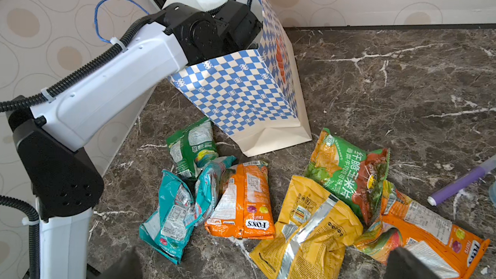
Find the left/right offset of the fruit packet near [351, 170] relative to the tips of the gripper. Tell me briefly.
Looks like 15 cm to the right.
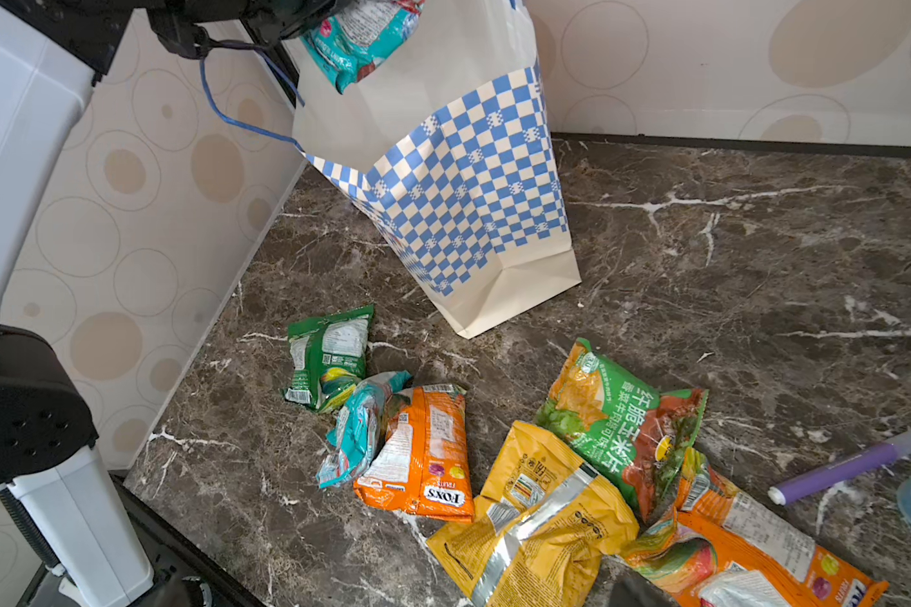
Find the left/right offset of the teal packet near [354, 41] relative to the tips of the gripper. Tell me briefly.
Looks like 4 cm to the left.
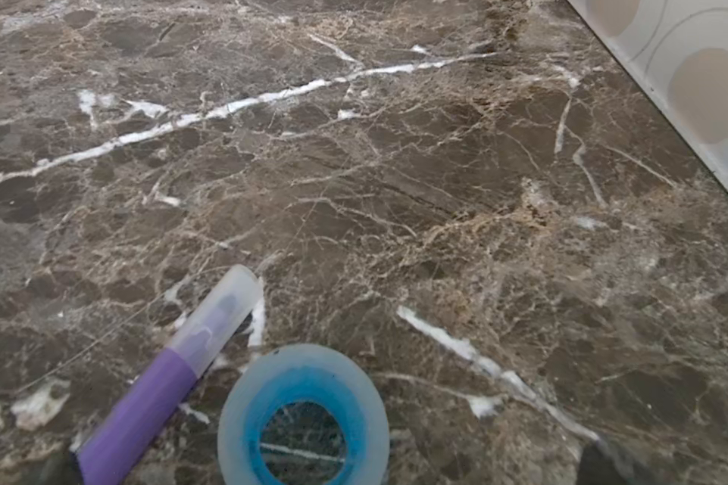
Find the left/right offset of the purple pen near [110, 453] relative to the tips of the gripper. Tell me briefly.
Looks like 6 cm to the left.
